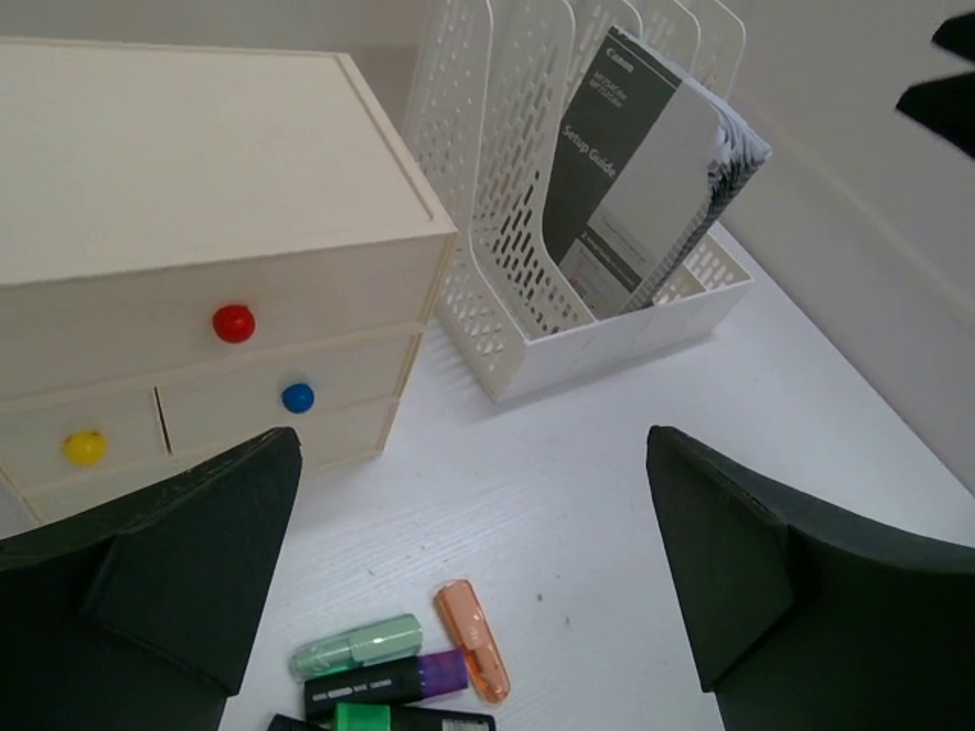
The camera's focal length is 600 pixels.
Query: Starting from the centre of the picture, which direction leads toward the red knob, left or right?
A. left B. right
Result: A. left
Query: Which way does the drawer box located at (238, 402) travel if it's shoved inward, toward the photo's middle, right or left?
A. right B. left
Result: A. right
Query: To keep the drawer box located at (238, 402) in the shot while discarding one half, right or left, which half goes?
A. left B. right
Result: B. right
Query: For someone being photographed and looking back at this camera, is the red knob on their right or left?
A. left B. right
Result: B. right
